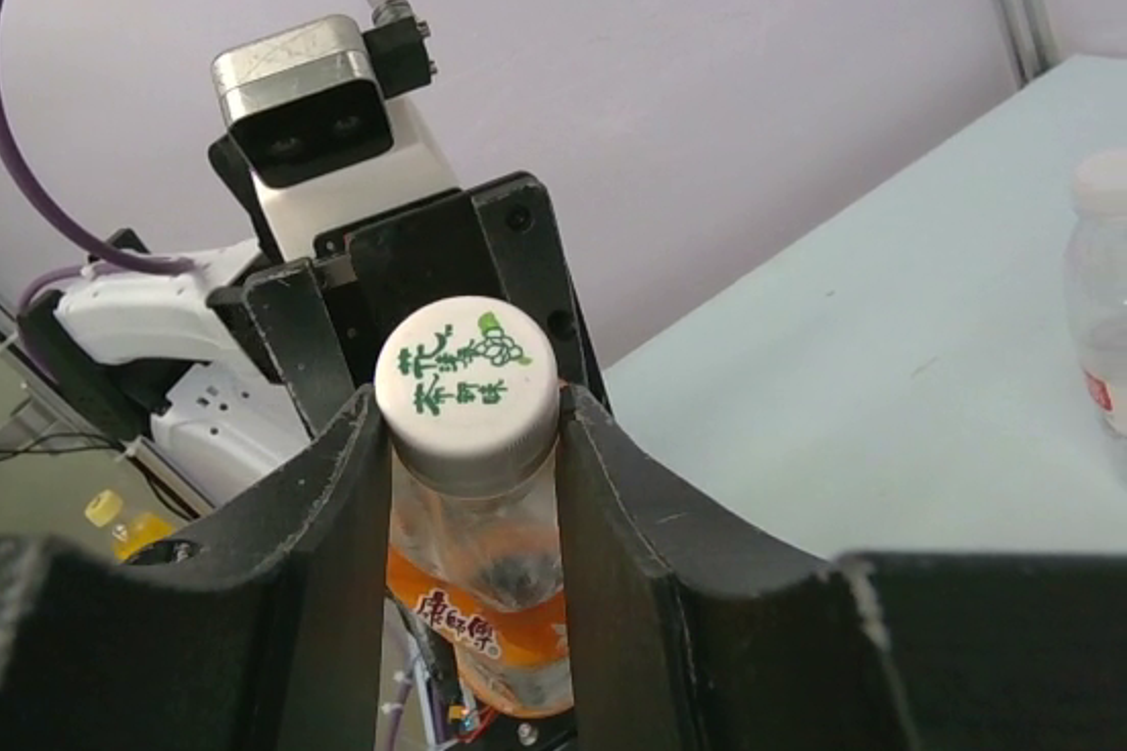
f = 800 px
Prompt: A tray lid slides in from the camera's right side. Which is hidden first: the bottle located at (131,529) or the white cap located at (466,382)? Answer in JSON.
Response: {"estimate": "the white cap"}

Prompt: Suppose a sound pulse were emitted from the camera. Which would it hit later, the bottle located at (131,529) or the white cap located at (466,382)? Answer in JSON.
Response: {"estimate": "the bottle"}

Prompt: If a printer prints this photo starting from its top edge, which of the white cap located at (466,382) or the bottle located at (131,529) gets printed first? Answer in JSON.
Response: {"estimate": "the white cap"}

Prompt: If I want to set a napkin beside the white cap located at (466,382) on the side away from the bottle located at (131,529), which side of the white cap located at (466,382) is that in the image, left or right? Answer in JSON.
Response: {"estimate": "right"}

